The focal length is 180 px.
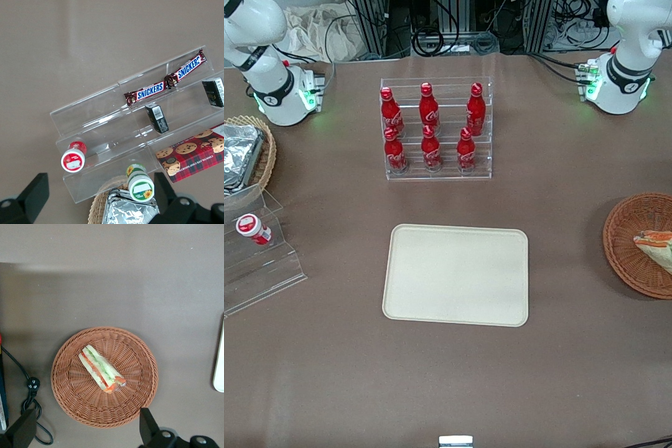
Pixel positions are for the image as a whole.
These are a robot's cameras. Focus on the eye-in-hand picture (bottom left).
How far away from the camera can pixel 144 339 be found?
53.9 cm

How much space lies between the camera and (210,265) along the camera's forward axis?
1.698 feet

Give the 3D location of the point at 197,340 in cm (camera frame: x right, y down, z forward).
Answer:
(25.9, 1.4, 54.5)

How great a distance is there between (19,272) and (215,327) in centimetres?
59.3

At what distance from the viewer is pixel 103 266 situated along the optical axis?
1.667ft

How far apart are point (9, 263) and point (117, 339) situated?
14.31 inches

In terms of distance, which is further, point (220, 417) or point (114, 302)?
point (220, 417)

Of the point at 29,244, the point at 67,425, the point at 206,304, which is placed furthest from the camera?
the point at 67,425

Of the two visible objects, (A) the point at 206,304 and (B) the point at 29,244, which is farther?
(A) the point at 206,304

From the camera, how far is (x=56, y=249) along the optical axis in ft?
1.638

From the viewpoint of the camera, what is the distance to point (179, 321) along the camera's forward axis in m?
0.536

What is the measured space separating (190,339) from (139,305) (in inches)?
7.33

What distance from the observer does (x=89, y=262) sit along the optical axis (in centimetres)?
50.6

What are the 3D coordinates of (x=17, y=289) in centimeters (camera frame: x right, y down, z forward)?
(-26.4, -13.1, 50.9)

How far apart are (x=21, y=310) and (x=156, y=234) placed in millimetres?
433

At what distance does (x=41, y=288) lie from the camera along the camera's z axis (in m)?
0.511

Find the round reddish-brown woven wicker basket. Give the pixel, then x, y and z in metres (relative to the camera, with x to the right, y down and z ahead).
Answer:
[143,377], at (0.092, 0.124, 0.533)

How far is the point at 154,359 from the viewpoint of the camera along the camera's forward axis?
0.491 metres
